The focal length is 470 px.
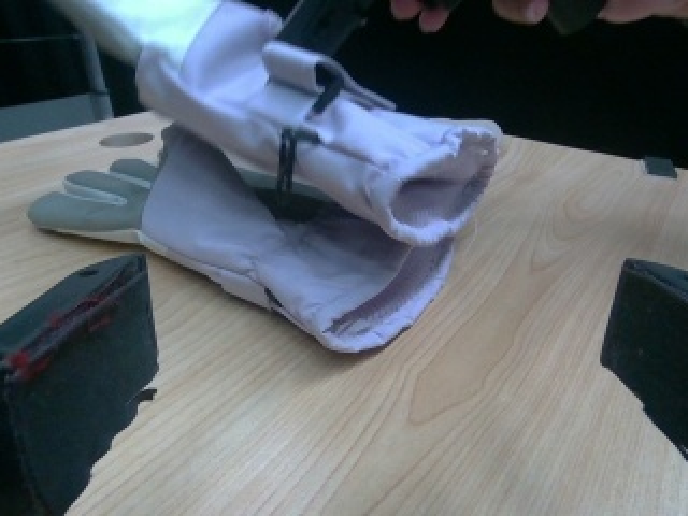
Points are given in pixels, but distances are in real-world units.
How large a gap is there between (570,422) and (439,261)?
10.0 cm

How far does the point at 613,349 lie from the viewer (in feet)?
0.295

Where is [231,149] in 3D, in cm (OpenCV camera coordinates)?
(-4.8, -4.6, 19.9)

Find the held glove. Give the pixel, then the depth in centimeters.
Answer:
[353,138], 18.1 centimeters

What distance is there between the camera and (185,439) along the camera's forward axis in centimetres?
15.5

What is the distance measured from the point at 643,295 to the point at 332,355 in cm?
12.9

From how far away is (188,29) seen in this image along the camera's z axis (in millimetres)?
193

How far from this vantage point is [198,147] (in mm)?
241

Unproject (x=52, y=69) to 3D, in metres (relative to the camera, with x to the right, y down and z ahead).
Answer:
(-0.664, -0.429, 1.043)

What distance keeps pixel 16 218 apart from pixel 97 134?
0.197 m

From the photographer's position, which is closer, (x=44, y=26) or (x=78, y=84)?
(x=44, y=26)

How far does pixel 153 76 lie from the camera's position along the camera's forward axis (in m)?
0.191

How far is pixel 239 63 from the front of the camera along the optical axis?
0.661 ft

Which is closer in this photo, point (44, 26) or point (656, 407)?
point (656, 407)

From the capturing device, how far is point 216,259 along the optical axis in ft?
0.723

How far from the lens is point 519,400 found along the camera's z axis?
173 mm

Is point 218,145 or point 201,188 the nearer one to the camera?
point 218,145
